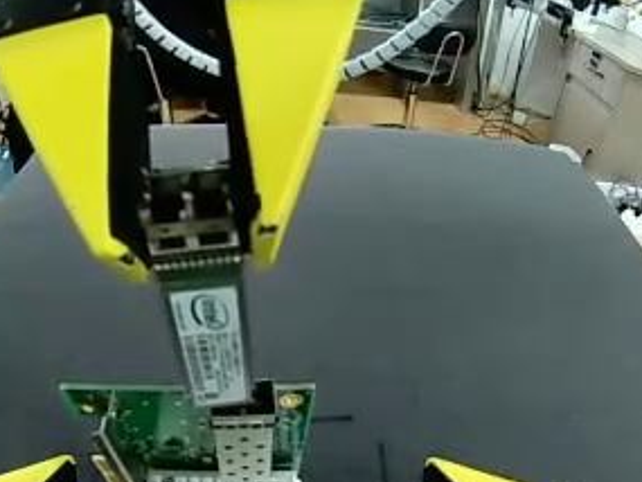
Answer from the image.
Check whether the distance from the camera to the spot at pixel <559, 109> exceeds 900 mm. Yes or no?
Yes.
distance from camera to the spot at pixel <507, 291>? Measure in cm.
The camera is 36.8 cm from the spot at pixel <507, 291>.
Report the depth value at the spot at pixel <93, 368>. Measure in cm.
That's 27.3 cm.
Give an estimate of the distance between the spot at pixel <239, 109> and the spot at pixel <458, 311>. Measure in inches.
Just about 11.6 in.
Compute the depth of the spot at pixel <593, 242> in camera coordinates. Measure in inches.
Depth: 17.4 in.
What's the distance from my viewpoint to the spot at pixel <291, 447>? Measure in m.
Somewhere near 0.129 m.
